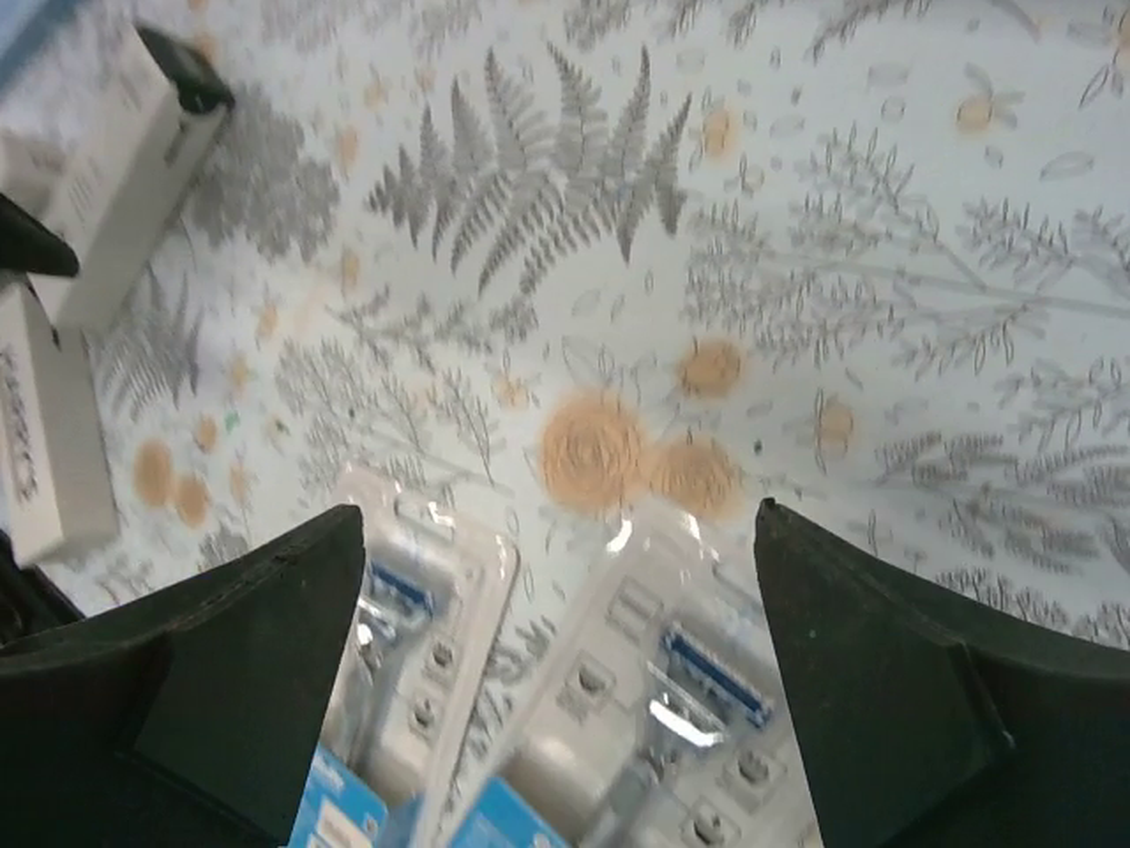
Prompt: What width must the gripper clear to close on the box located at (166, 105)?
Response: about 2.5 in

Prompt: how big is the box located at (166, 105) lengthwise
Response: about 7.0 in

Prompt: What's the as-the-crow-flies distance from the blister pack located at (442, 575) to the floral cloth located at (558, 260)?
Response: about 5.4 in

